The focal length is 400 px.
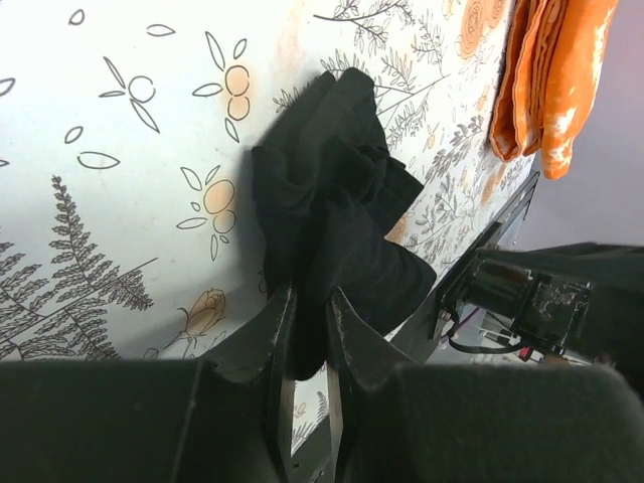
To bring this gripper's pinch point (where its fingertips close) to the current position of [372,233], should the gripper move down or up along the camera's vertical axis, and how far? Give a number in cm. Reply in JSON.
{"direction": "up", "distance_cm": 2.3}

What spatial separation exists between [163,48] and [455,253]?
0.367 meters

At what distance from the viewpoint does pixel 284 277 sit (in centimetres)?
14.3

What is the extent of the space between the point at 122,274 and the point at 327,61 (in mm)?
105

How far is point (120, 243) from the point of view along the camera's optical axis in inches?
4.26

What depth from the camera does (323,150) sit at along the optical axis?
0.143 m

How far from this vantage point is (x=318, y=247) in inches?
5.53

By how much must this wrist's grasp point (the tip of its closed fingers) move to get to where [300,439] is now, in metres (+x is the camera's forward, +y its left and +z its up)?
(0.109, 0.008, -0.109)

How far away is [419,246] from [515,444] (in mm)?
289

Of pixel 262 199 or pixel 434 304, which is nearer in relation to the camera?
pixel 262 199

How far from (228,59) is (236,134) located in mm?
22

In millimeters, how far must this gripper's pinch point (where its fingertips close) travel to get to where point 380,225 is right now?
59

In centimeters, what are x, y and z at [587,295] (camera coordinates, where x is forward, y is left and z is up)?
(38.4, -26.8, -4.9)

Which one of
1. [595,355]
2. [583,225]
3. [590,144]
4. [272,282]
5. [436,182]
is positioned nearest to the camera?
[272,282]

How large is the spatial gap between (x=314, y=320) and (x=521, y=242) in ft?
2.328

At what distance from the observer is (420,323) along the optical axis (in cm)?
39.5

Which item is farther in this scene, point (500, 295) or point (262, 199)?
point (500, 295)

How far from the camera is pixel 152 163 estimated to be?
0.353 ft

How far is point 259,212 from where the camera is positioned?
137 millimetres

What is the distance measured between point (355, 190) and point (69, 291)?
3.92 inches

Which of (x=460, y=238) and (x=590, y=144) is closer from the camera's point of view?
(x=460, y=238)

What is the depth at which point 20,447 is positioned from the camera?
0.097ft

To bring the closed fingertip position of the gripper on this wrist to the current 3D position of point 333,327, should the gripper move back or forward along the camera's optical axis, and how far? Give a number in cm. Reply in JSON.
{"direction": "back", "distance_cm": 4.9}

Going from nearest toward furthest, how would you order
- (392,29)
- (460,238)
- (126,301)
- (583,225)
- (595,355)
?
(126,301) < (392,29) < (595,355) < (460,238) < (583,225)

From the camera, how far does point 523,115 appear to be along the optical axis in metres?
0.337

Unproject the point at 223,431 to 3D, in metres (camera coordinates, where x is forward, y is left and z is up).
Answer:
(0.046, 0.011, -0.022)

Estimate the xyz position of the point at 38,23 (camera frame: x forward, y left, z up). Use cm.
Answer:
(7.8, 5.5, 4.4)
